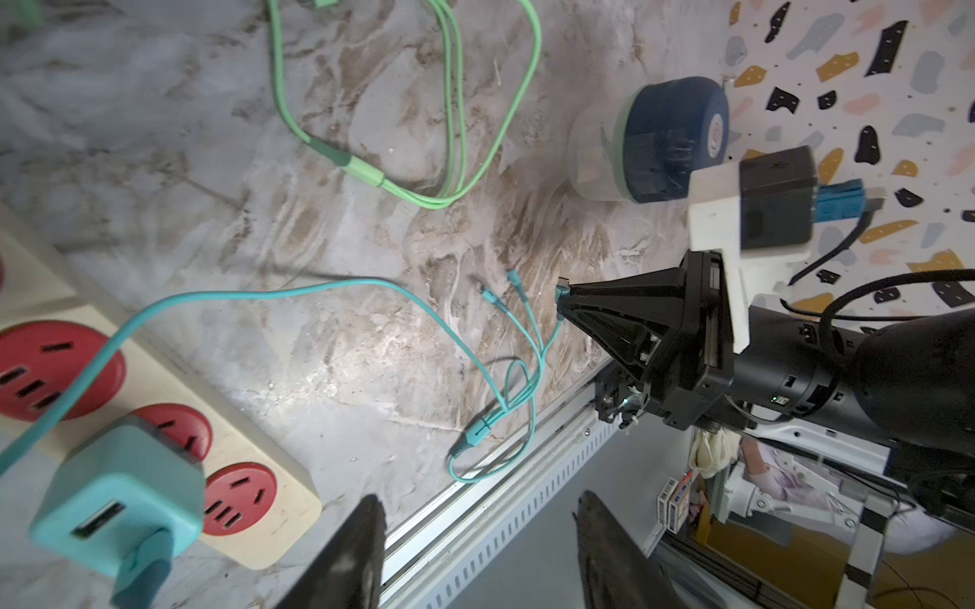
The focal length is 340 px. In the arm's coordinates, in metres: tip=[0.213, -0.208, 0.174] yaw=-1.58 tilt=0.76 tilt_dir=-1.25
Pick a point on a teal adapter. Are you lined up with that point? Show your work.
Teal adapter: at (121, 490)
Spot straight below the gripper: (309, 354)
Error right in the picture ~ -0.078 m
Error up in the picture ~ -0.005 m
Picture right, in the arm's axes = (cos(yaw), sin(yaw)) = (cos(-1.58), sin(-1.58)) = (-0.009, -1.000)
Picture up, in the arm's axes = (-sin(yaw), cos(yaw)) = (1.000, -0.009)
Move = error right * picture right + error up * picture up = -0.078 * (-0.009, -1.000) + (-0.005) * (1.000, -0.009) = (-0.004, 0.078) m
Target = tip + move = (0.213, -0.208) + (-0.004, 0.078) = (0.209, -0.130) m
Distance to move = sqrt((-0.004)**2 + 0.078**2) = 0.078 m
Lined up (within 0.02 m)? 0.078 >= 0.02, so no
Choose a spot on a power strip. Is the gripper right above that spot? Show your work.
Power strip: at (254, 516)
Spot straight below the gripper: (309, 354)
Error right in the picture ~ -0.042 m
Error up in the picture ~ -0.066 m
Picture right, in the arm's axes = (cos(yaw), sin(yaw)) = (cos(-1.58), sin(-1.58)) = (-0.009, -1.000)
Picture up, in the arm's axes = (-sin(yaw), cos(yaw)) = (1.000, -0.009)
Move = error right * picture right + error up * picture up = -0.042 * (-0.009, -1.000) + (-0.066) * (1.000, -0.009) = (-0.066, 0.043) m
Target = tip + move = (0.213, -0.208) + (-0.066, 0.043) = (0.147, -0.165) m
Distance to move = sqrt((-0.066)**2 + 0.043**2) = 0.079 m
Lined up (within 0.02 m)? 0.079 >= 0.02, so no
